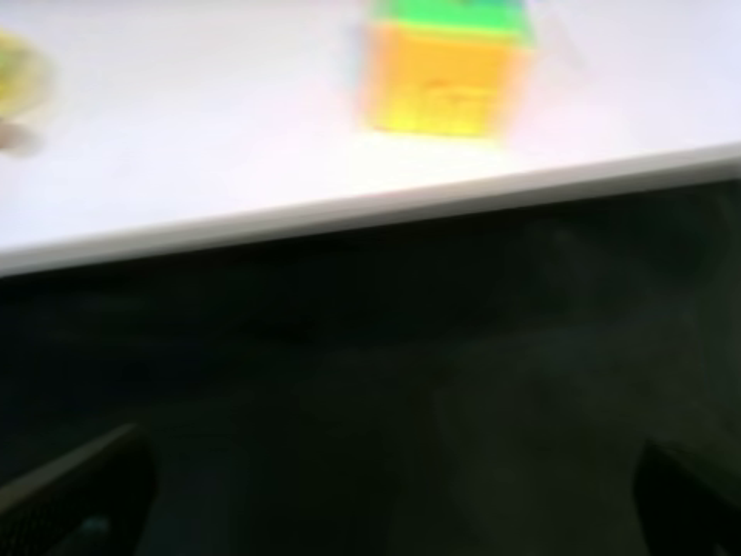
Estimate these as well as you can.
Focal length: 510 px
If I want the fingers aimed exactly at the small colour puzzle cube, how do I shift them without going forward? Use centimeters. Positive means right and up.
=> [+1.7, +6.4]
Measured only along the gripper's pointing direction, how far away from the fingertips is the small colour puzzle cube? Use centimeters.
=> 12.4
